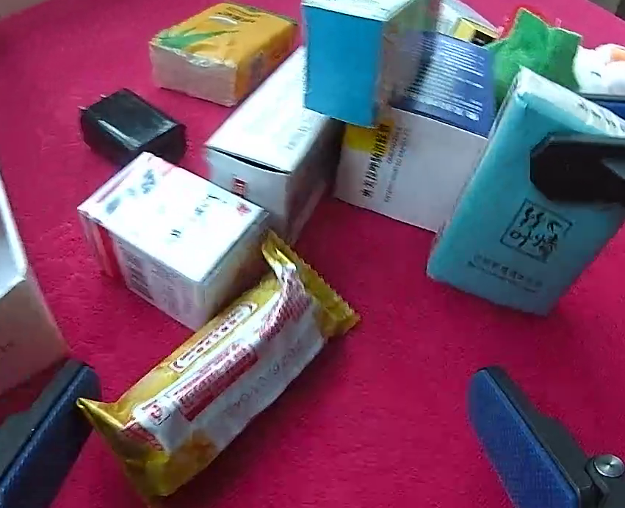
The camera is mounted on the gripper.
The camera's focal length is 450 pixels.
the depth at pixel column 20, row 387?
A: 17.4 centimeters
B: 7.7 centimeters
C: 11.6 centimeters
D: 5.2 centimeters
C
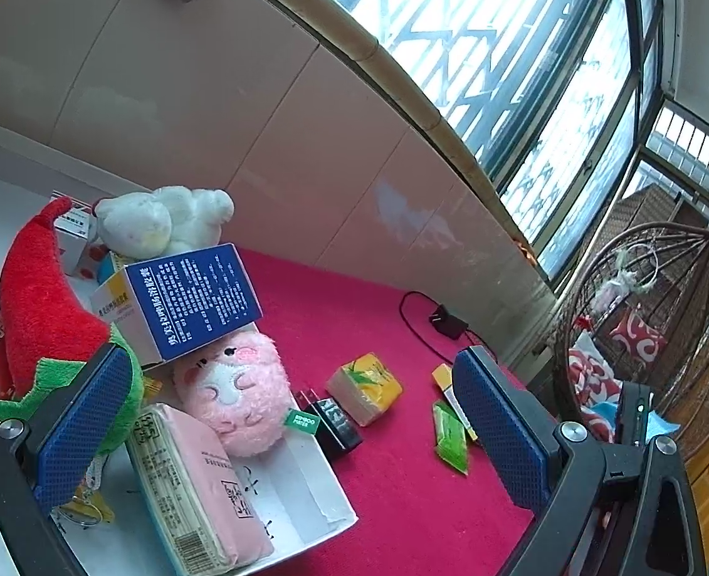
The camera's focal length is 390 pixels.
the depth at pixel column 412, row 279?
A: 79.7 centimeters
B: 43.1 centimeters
A
